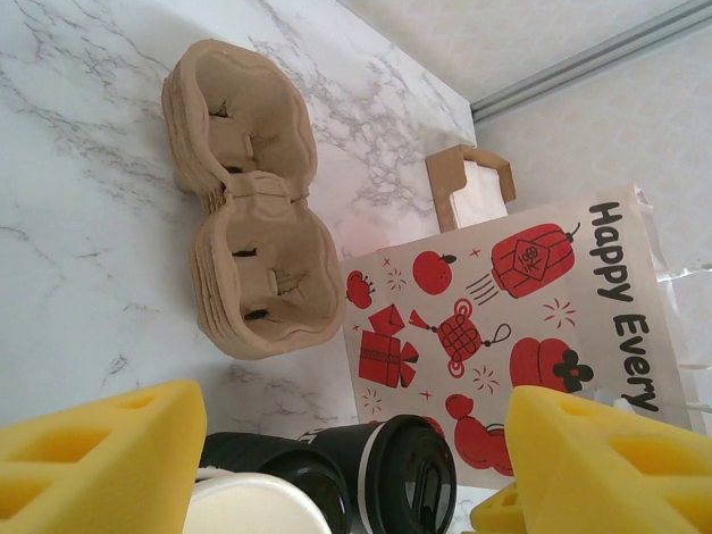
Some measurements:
Input: I'm trying to figure out if point (53, 223) or point (319, 318) is closer to the camera. Which?
Output: Point (53, 223)
Input: I'm trying to figure out if the white bag at (502, 305) or point (554, 99) is closer to the camera. Which?
Output: The white bag at (502, 305)
Input: I'm trying to figure out if point (560, 441) or point (179, 317) is closer to the camera. Which?
Output: Point (560, 441)
Input: I'm trying to figure out if point (45, 395) or point (693, 255) is closer to the camera. Which?
Output: Point (45, 395)
